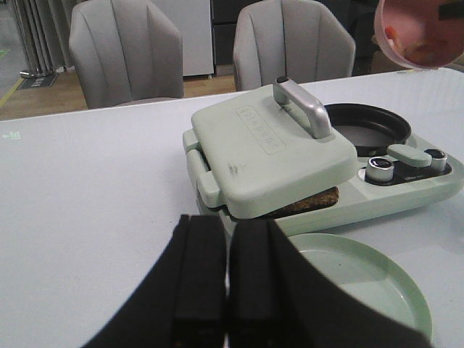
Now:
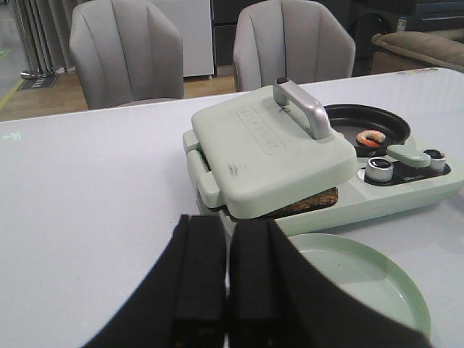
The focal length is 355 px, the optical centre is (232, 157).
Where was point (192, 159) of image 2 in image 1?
[192, 158]
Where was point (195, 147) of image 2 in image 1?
[195, 147]
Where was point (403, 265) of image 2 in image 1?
[404, 265]
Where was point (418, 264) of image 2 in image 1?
[419, 264]
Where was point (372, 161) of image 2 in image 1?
[372, 160]
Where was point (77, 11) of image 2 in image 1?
[77, 11]
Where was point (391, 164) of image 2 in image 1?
[392, 164]
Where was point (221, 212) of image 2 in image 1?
[221, 211]
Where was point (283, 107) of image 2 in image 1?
[283, 106]
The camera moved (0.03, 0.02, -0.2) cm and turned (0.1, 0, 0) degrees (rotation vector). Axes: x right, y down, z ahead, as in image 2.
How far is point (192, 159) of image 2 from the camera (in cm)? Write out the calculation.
Same point in image 1: (192, 158)
Lens distortion: small
With the camera's turn undone = (192, 158) rotated by (-0.1, 0, 0) degrees = (192, 159)
Shift in x = 192 - 192 = 0 px, too small to triangulate
Depth ≈ 50.9 cm
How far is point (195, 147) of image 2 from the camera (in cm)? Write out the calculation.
Same point in image 1: (195, 147)
Lens distortion: small
With the camera's turn undone = (195, 147) rotated by (-0.1, 0, 0) degrees = (195, 148)
Shift in y = 148 - 147 = 1 px, too small to triangulate
Depth ≈ 53.0 cm
